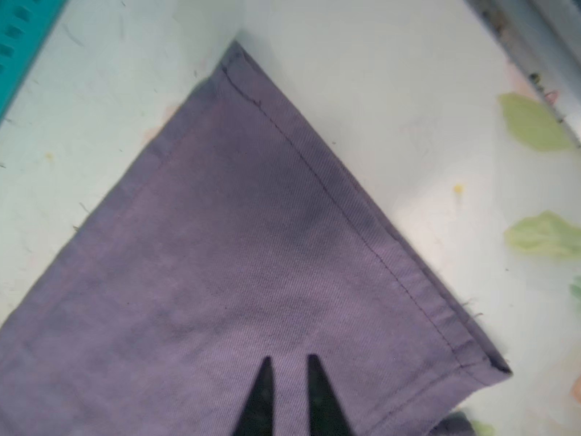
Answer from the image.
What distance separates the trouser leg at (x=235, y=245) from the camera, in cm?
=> It's 15.1 cm away.
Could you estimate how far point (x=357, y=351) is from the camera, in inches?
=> 5.9 in, roughly.
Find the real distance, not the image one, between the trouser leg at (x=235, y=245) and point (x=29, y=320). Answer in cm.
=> The distance is about 17.0 cm.
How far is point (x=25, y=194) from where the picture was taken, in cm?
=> The depth is 16.4 cm.
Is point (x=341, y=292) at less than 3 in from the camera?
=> no
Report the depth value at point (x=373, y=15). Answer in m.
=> It's roughly 0.133 m from the lens.
